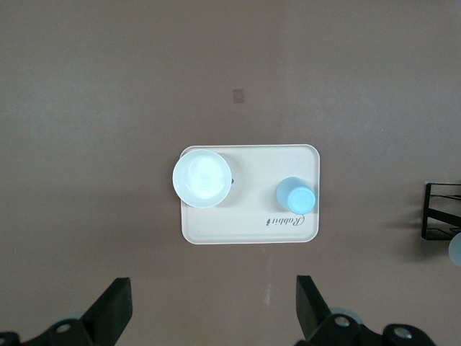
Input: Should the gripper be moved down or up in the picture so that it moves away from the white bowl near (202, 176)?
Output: down
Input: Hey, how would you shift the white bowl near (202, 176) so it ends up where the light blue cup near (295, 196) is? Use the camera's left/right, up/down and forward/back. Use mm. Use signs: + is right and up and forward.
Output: [181, -38, -79]
